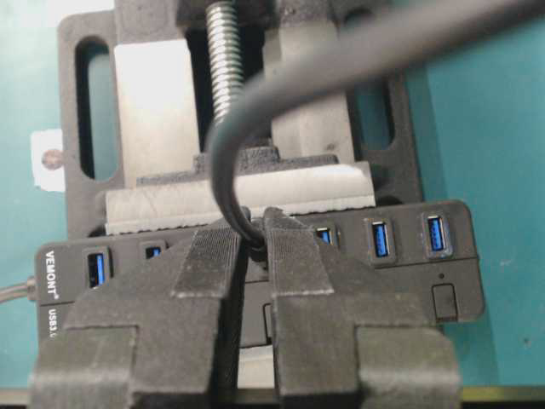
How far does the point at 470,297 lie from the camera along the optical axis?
202 millimetres

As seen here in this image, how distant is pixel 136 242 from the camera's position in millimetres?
202

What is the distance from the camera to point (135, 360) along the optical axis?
83 mm

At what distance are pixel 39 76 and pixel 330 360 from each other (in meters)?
0.24

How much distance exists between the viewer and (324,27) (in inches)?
9.45

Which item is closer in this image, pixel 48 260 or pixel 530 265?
pixel 48 260

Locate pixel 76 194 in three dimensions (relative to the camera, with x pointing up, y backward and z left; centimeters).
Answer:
(0.7, -24.7, 8.6)

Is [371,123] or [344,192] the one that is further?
[371,123]

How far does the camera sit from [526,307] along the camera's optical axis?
258 mm

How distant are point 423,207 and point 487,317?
8.5 cm

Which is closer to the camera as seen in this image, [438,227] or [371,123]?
[438,227]

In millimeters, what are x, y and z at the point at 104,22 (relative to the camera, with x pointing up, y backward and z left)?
(89, -263, 79)

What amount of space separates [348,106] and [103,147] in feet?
0.39

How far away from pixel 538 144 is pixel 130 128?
193mm

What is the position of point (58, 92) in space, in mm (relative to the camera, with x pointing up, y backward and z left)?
(57, -268, 103)

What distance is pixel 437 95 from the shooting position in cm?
27.1

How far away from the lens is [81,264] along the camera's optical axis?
0.659 ft

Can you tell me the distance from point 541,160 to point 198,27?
174 mm

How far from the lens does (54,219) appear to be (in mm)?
260

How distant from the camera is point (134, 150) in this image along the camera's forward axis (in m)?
0.23
